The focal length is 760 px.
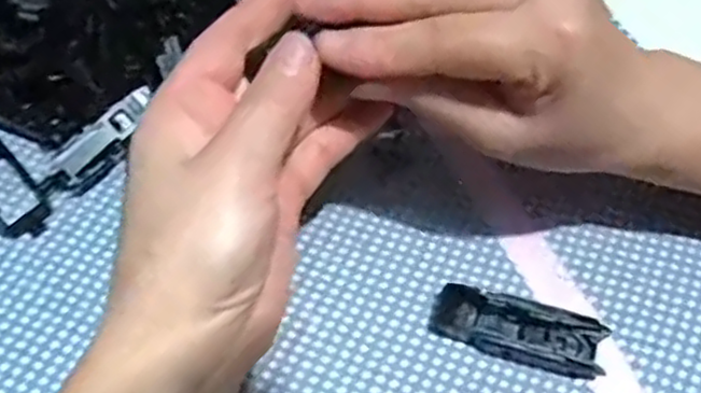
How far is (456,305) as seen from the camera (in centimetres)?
30.9

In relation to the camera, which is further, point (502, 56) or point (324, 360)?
point (324, 360)

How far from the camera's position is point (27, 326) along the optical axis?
31.2 centimetres

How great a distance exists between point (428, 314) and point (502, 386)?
4.0 centimetres

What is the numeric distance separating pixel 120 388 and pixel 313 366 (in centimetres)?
10.6

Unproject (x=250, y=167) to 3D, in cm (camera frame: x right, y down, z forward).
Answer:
(-2.9, -0.8, 21.9)

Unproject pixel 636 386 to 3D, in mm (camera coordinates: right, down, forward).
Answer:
(113, 75, 297)

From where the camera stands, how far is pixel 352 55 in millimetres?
239

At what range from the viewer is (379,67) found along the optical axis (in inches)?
9.35

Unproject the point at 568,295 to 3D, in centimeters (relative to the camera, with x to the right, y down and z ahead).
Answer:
(9.1, 4.1, 31.4)

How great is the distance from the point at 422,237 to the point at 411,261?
0.012 metres

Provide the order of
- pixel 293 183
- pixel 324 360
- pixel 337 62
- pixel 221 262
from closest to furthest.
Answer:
pixel 221 262 < pixel 337 62 < pixel 293 183 < pixel 324 360

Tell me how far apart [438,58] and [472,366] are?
13.1 centimetres

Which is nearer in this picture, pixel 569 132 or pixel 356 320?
pixel 569 132

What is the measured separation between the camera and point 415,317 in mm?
311

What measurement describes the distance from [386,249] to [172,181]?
0.129 metres

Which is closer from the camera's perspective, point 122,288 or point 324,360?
point 122,288

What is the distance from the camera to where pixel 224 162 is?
0.218 meters

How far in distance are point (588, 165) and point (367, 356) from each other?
0.114 meters

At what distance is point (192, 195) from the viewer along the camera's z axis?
0.215m

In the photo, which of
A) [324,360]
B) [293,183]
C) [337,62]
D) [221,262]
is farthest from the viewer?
[324,360]

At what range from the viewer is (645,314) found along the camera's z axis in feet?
1.014

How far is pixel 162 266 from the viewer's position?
0.697ft
